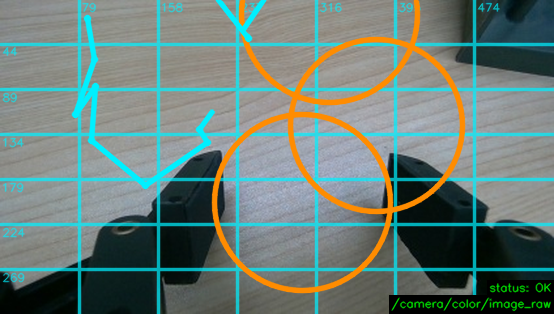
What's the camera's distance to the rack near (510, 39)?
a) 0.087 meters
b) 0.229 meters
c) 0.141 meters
c) 0.141 meters
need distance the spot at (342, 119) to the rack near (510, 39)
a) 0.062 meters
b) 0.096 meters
b) 0.096 meters
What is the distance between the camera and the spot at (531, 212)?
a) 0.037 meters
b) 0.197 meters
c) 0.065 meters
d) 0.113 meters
d) 0.113 meters
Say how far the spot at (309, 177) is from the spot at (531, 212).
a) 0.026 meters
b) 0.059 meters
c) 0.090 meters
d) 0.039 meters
c) 0.090 meters
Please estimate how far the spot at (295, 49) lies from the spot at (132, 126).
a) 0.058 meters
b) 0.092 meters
b) 0.092 meters
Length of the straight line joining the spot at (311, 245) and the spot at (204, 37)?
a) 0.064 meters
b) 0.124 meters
b) 0.124 meters
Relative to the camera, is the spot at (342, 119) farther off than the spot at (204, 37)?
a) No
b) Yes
a) No
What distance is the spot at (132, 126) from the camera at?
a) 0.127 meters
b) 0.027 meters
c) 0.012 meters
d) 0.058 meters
a) 0.127 meters
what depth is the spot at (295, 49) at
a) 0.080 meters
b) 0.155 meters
b) 0.155 meters
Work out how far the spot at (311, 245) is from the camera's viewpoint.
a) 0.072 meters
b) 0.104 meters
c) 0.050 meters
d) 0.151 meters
b) 0.104 meters
